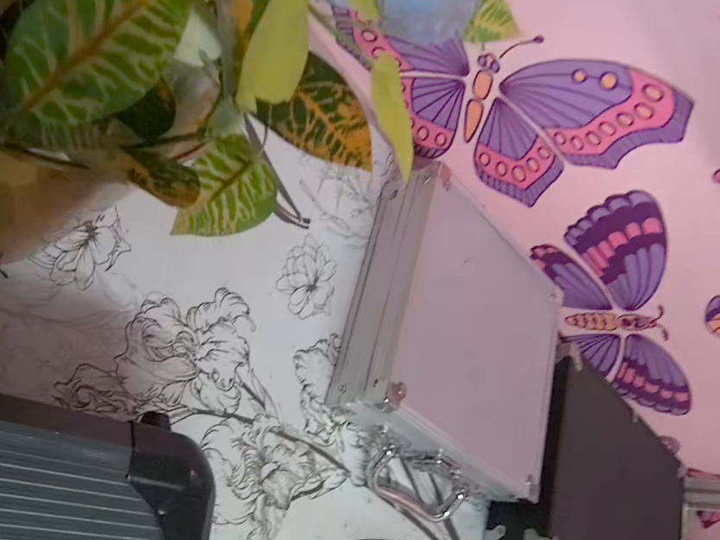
Guess how far the black corner cap is from the lens. Use millimetres. Answer: 256 mm.
How wide do my fingers need to spread to hold the black corner cap (millimetres)? Answer: 30 mm.
Before I go further, how long is the black corner cap (millimetres)? Answer: 60 mm.
